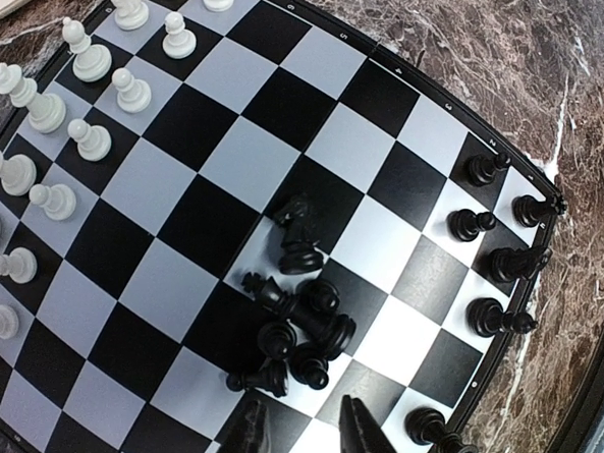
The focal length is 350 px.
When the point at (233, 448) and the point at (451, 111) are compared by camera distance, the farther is the point at (451, 111).
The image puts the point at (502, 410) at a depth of 167 mm.
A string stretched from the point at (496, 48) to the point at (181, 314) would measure 253 mm.
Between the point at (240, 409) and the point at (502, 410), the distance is 156 mm.
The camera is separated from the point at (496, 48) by 197 mm.
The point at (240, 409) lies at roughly 131 mm from the camera.
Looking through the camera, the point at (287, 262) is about 127 mm away.
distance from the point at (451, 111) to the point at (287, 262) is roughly 116 mm
